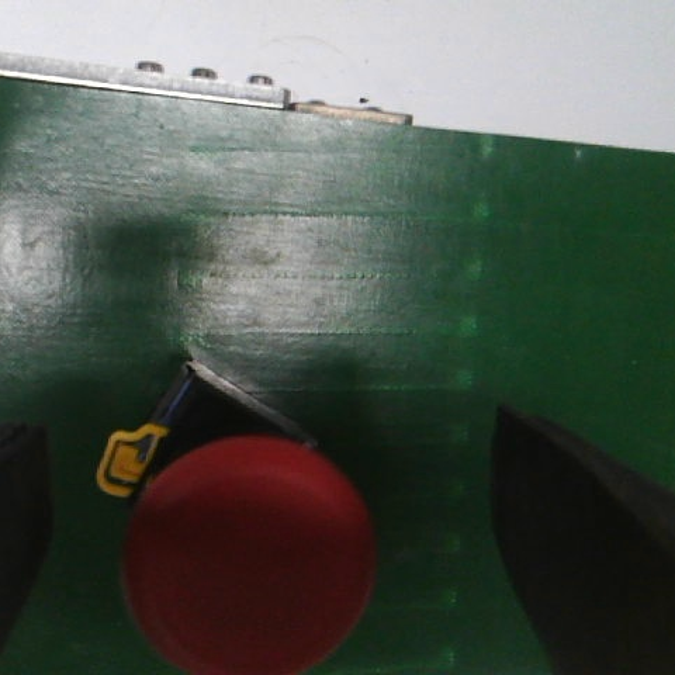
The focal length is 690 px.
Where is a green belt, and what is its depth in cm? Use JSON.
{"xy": [310, 253], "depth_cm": 17.6}
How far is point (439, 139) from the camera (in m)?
0.179
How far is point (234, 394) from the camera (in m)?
0.172
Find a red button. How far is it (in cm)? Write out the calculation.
Location: (251, 550)
Endpoints: (124, 554), (374, 554)
Apparent span = 374 - 124 = 250 px
Physical span ≈ 4.6 cm
Depth = focal length · physical span / apparent span = 690 · 4.6 / 250 = 12.7 cm
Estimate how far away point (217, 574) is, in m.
0.123
